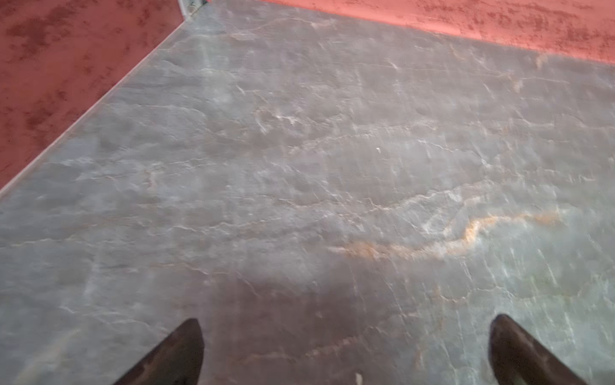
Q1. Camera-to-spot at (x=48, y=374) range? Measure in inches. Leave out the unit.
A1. 6.2

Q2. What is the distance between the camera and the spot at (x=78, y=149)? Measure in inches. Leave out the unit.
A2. 9.3

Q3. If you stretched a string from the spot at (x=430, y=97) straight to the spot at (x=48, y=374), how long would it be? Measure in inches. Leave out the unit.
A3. 12.4

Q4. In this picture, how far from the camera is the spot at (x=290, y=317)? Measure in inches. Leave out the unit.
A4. 6.6

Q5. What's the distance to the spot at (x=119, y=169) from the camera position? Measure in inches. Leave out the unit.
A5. 8.9

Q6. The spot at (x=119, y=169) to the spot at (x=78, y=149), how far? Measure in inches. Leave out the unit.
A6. 1.5

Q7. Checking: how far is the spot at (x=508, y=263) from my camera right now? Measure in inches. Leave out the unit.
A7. 7.0

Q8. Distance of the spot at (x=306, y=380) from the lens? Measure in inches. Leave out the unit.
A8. 5.9

